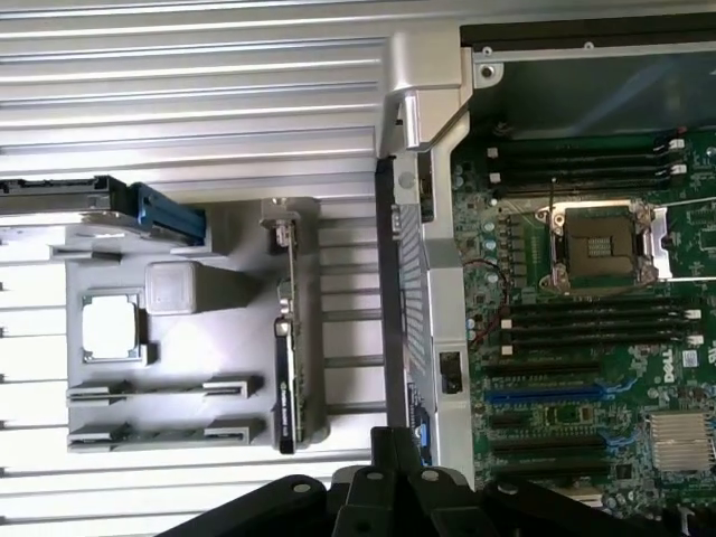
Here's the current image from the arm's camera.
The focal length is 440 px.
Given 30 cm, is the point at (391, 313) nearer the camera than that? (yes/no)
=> no
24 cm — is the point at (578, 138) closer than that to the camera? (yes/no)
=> no
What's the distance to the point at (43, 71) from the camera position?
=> roughly 39.3 cm
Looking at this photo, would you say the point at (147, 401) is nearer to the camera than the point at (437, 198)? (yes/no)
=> no
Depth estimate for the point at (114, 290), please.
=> roughly 36.3 cm
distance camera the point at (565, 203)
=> roughly 36.2 cm
